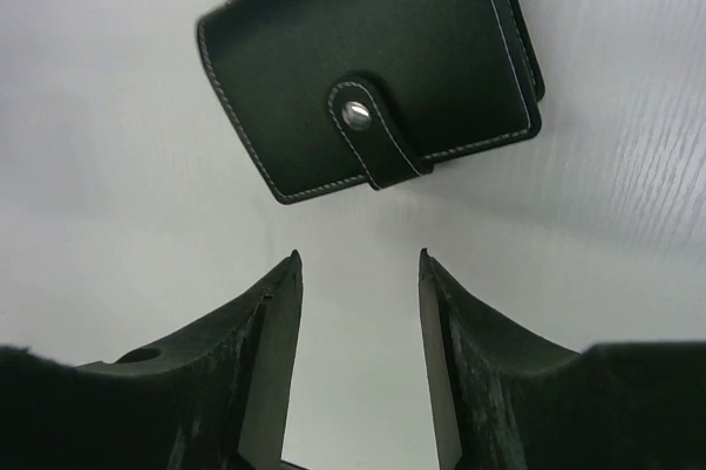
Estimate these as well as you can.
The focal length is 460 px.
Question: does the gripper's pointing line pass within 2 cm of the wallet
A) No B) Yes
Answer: A

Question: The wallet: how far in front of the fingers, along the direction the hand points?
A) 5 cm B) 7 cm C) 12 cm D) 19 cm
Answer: A

